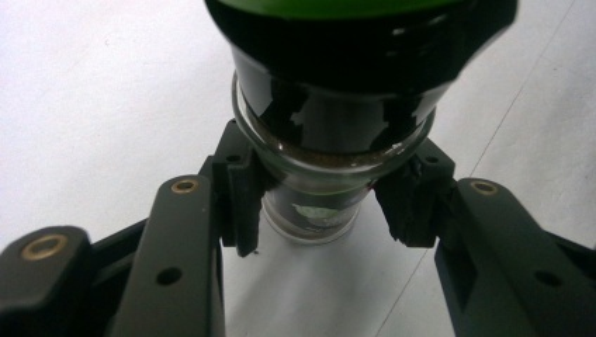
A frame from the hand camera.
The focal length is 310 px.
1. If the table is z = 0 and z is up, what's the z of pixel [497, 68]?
0 cm
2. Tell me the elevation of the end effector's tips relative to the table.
3 cm
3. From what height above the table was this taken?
13 cm
